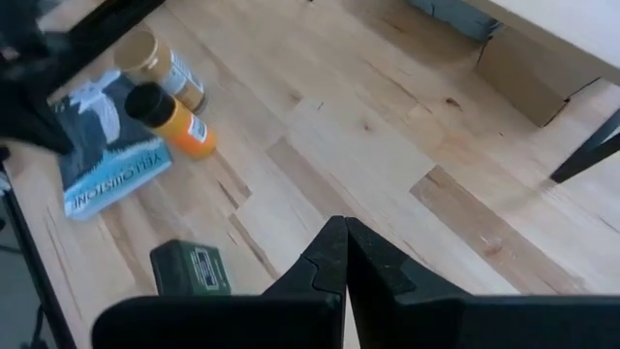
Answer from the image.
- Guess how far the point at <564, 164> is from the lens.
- Roughly 12.5 inches.
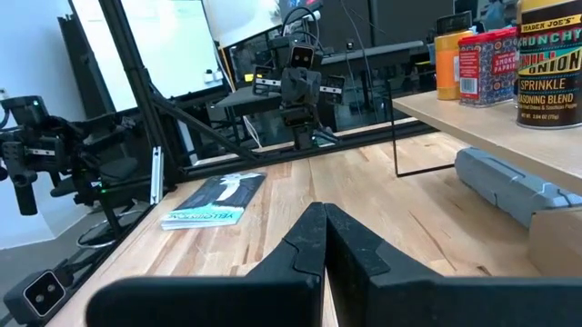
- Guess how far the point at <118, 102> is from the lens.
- Roughly 96.1 inches.
